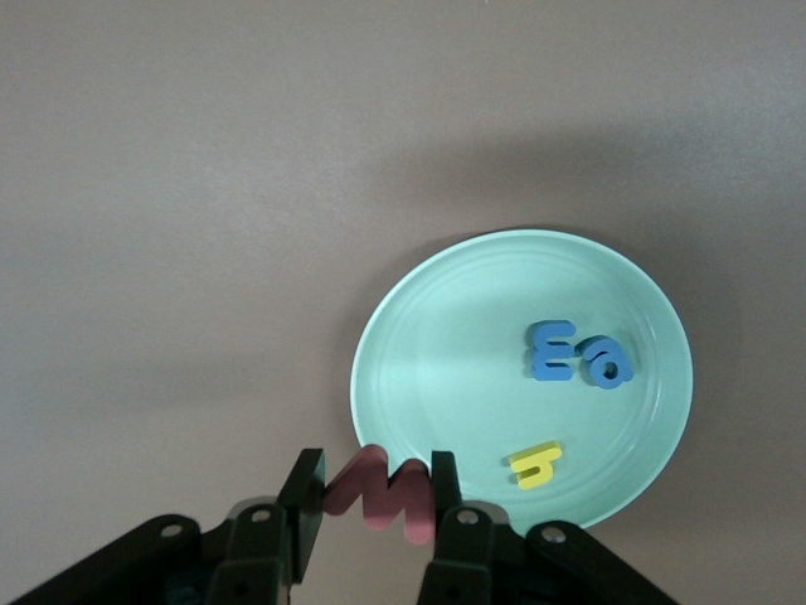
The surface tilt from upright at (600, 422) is 83°.
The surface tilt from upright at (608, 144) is 90°.
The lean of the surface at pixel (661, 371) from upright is 43°.
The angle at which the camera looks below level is 75°.
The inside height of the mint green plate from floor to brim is 0.023 m.
